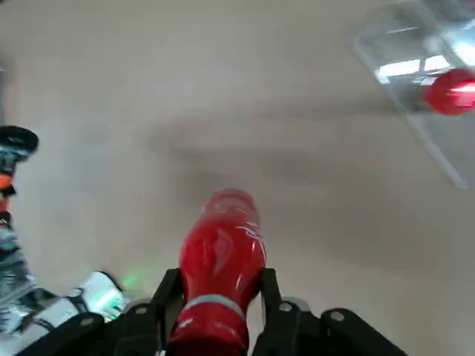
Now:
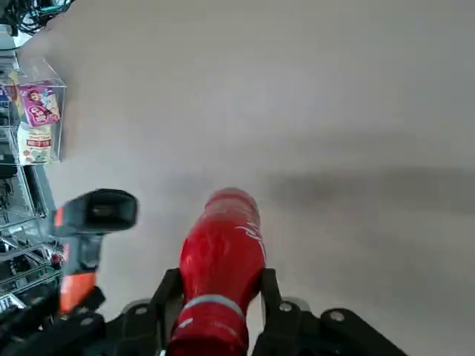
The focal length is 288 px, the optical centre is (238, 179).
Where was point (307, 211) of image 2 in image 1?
[196, 179]
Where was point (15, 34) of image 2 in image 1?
out of view
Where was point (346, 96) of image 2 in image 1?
[212, 107]
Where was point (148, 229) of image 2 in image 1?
[90, 195]
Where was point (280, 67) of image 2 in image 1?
[174, 83]
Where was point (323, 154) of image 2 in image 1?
[202, 142]
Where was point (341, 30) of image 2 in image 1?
[206, 65]
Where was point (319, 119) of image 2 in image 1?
[198, 120]
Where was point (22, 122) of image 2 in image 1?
out of view
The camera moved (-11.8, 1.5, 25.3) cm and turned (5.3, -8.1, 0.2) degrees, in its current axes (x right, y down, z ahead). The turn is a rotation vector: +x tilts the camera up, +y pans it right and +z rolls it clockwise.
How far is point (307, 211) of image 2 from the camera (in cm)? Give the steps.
Match in image 1: (196, 179)
Lens distortion: small
With the camera's turn undone = (196, 179) rotated by (-5.3, 8.1, -0.2) degrees = (237, 206)
Parallax in x = 237 - 307 = -70 px
Pixels from centre = 237 - 238 = -1 px
Depth = (focal length * move right - pixels from centre * move ahead) / parallax = (288 * (-11.8) - (-1) * 25.3) / (-70) = (-3398.4 - (-25.3)) / (-70) = -3373.1 / (-70) = 48.2 cm
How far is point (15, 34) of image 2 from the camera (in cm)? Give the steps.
Match in image 1: out of view, so can't triangulate
Depth: about 101.8 cm
